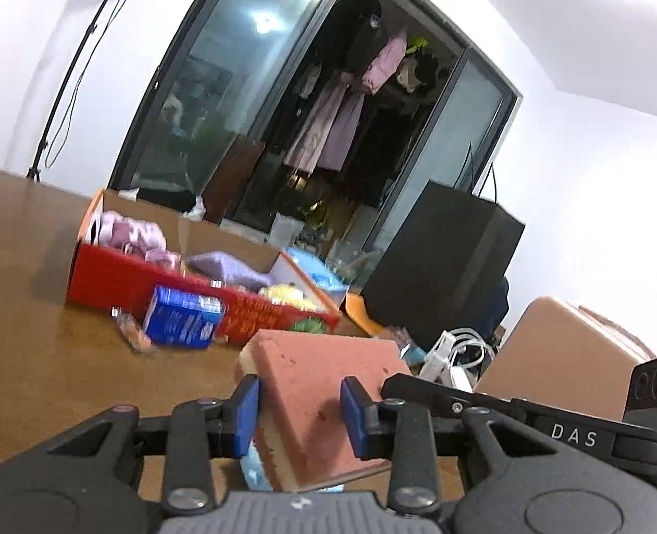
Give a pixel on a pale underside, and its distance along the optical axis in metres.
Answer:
(276, 452), 0.133 metres

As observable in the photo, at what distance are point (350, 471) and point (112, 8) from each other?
2004 mm

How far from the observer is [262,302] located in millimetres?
431

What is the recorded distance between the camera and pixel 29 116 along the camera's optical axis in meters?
1.355

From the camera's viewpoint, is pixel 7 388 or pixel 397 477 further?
pixel 7 388

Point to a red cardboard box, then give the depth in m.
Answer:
(201, 291), 0.390 m

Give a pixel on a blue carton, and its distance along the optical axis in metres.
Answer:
(184,317), 0.361 metres

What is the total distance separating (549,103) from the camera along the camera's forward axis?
9.022ft

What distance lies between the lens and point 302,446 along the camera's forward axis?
0.129 meters

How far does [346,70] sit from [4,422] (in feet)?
9.382

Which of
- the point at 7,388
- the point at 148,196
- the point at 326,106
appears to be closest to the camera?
the point at 7,388

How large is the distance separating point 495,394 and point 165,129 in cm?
197.5

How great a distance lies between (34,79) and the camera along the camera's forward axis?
4.229 ft

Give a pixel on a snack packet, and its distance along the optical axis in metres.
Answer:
(133,330), 0.340 metres

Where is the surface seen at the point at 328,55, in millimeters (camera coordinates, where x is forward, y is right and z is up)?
(2694, 23, 1634)

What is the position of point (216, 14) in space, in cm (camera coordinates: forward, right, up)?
(167.8, -55.9, 134.1)

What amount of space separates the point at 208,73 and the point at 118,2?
653mm

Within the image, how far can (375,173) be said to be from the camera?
3583 millimetres

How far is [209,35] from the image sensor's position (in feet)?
5.644

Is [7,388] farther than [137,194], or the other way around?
[137,194]

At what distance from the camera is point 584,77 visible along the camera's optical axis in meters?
2.266
